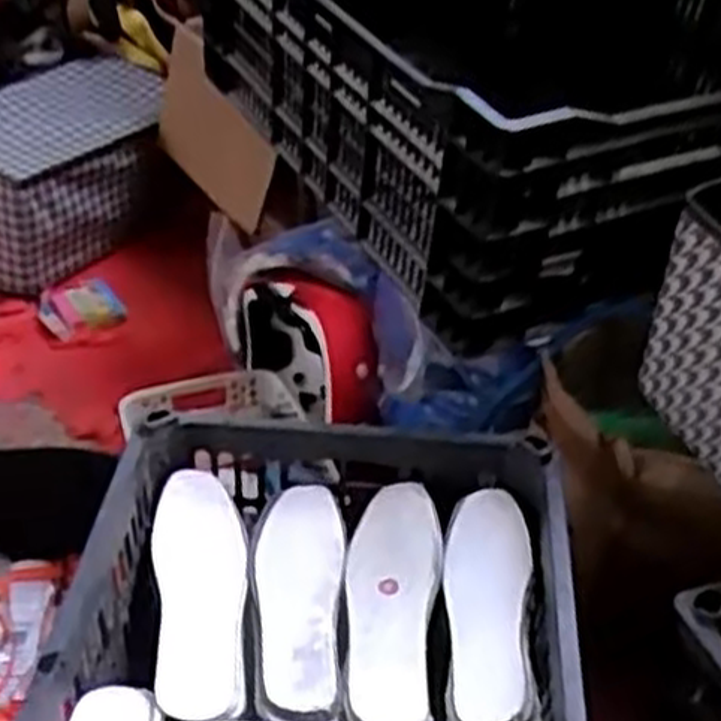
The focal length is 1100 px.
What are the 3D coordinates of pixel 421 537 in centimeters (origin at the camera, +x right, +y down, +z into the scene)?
(4.8, 14.1, 87.2)

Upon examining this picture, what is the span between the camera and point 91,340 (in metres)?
1.517

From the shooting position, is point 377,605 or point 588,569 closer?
point 377,605

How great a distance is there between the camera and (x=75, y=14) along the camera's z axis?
198.4 cm

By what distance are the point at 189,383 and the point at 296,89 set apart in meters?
0.355

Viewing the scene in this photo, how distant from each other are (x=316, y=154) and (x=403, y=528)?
1.466 ft

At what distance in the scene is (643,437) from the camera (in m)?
1.003

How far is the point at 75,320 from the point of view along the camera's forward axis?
1.554 m

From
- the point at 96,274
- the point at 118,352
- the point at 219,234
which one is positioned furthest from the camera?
the point at 96,274

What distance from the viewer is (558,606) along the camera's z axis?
752mm

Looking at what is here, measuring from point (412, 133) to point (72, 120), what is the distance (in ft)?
3.180

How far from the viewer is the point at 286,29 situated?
3.585 feet

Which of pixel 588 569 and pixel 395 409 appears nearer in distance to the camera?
pixel 588 569

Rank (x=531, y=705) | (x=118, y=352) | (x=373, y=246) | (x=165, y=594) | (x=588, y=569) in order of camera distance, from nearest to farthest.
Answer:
(x=531, y=705) → (x=165, y=594) → (x=588, y=569) → (x=373, y=246) → (x=118, y=352)

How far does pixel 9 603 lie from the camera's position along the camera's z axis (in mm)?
1027

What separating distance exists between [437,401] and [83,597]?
0.469 m

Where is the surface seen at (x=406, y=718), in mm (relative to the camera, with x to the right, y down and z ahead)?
(31, 244, 741)

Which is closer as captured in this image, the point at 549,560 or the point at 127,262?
the point at 549,560

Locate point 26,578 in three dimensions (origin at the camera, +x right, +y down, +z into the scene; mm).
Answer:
(-330, 215, 1071)

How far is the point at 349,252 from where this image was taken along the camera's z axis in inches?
47.99

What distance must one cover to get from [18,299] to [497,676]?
109.8 centimetres

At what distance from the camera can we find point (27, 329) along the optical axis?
1.543 m

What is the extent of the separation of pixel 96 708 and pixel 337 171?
0.594 m
